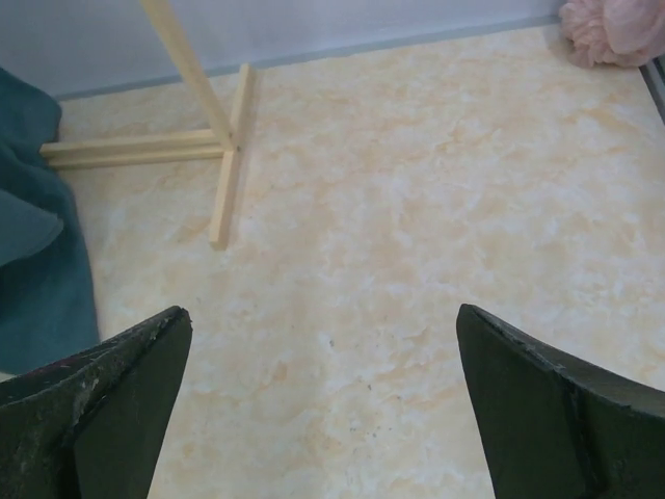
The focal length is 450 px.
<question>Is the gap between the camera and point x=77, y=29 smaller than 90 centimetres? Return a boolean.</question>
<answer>true</answer>
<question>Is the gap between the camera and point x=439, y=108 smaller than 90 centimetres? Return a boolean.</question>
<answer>true</answer>
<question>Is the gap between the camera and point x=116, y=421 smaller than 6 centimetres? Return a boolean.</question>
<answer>false</answer>
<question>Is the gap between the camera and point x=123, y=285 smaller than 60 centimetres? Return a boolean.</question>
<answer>true</answer>
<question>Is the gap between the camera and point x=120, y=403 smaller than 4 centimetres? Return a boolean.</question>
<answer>false</answer>
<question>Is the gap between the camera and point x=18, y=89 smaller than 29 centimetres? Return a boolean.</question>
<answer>false</answer>
